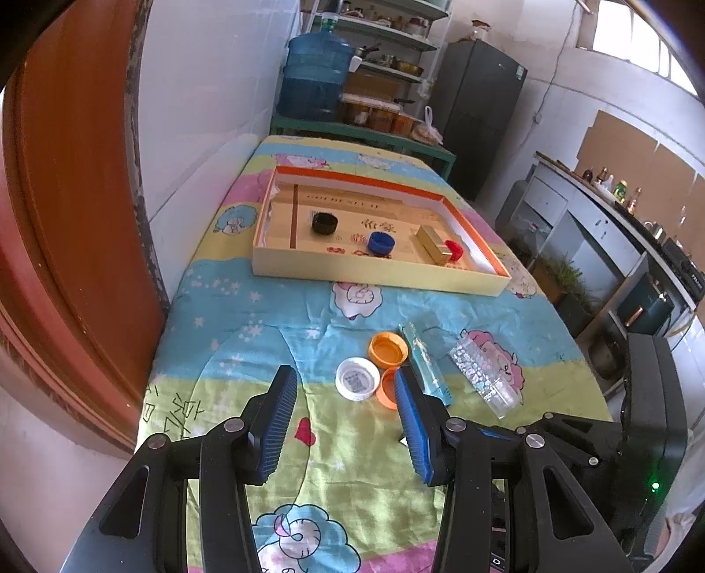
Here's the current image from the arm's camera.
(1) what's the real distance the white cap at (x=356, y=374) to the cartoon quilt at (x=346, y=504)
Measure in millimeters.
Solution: Best guess: 91 millimeters.
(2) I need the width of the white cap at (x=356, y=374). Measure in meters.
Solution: It's about 0.032 meters across.
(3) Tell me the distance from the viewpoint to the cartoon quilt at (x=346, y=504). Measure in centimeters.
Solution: It's about 13.1 centimeters away.
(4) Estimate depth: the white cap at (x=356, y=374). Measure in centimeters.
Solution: It's roughly 18.9 centimeters from the lens.
